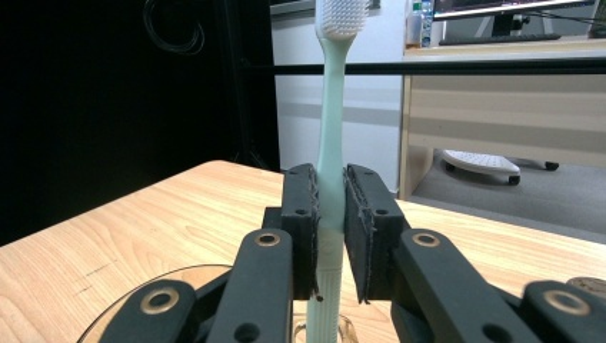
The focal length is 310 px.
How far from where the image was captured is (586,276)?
26.2 cm

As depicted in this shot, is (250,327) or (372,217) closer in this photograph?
(250,327)

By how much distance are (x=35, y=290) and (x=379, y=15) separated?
4.342ft

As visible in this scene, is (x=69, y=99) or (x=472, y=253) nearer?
(x=472, y=253)

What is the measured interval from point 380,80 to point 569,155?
742 millimetres

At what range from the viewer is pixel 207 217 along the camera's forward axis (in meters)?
0.395

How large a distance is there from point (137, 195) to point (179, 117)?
40.60 inches

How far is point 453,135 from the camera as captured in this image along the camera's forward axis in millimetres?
1292

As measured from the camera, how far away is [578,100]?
103.2 cm

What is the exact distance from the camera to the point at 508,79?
3.677 feet

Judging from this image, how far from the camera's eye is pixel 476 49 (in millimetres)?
1112

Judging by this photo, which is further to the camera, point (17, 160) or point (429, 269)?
point (17, 160)

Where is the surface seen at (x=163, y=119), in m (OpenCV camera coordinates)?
(-0.610, -0.229, 1.362)

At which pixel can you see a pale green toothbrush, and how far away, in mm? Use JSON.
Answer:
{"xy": [332, 129], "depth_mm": 108}

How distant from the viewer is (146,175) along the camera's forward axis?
4.441 ft

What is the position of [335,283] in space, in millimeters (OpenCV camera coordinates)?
(12, 41, 112)

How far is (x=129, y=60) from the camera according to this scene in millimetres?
1203

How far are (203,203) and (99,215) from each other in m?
0.140
